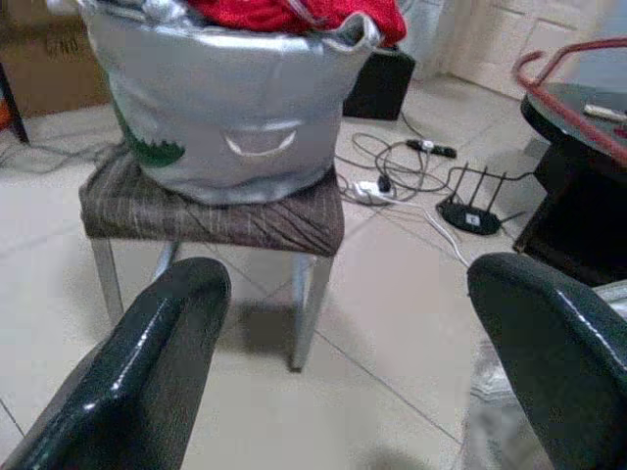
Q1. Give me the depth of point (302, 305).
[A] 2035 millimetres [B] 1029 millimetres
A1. [B]

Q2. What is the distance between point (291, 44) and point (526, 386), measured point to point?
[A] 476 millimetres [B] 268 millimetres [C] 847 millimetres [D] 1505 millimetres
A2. [A]

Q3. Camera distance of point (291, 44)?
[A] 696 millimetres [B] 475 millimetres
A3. [B]

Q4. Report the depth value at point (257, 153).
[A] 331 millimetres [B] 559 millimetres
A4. [B]

